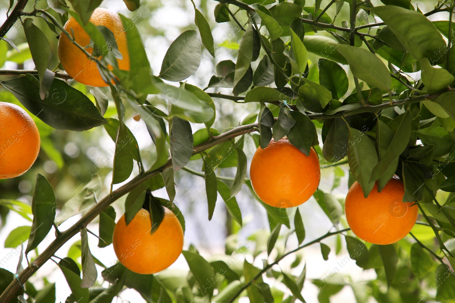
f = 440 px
[request] Can I get the width of the orange fruit at <83, 38>?
A) 55 mm
B) 80 mm
[reply] B)
[request] Depth to the orange fruit at <83, 38>, please.
A) 454 mm
B) 802 mm
C) 1416 mm
D) 257 mm
[reply] A)
[request] If I'm looking through this camera, how far away is the dark green leaf at <42, 211>?
A) 1325 mm
B) 517 mm
C) 827 mm
[reply] B)
